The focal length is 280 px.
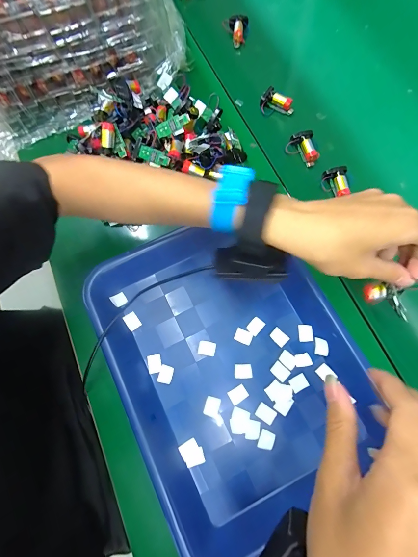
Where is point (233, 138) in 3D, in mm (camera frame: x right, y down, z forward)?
(35, -201, 407)

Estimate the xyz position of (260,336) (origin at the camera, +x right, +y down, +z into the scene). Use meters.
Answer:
(0.063, 0.070, 0.344)

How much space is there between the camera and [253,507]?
0.293 m

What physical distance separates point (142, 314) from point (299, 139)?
0.336 meters

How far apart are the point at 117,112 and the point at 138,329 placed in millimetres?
285

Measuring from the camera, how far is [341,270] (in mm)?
234

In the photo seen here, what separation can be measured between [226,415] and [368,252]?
0.226 m

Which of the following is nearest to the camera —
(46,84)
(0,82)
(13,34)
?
(13,34)

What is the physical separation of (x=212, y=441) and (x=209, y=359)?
88 millimetres

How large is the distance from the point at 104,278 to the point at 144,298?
0.054 m

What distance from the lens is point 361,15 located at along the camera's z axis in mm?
495

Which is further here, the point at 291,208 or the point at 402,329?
the point at 402,329

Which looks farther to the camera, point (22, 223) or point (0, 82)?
point (0, 82)

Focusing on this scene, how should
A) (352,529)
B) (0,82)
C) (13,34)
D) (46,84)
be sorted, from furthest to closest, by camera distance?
1. (46,84)
2. (0,82)
3. (13,34)
4. (352,529)

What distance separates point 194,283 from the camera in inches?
14.28

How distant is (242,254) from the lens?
0.245m

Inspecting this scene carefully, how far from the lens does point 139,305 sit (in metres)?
0.355

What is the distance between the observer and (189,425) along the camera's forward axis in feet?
1.037

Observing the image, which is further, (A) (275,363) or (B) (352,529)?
(A) (275,363)

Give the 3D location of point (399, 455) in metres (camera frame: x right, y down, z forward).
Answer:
(0.096, 0.089, 0.143)

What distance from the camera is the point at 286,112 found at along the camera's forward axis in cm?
44.5

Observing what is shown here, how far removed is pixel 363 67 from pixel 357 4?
0.149 metres

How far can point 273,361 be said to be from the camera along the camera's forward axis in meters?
0.335
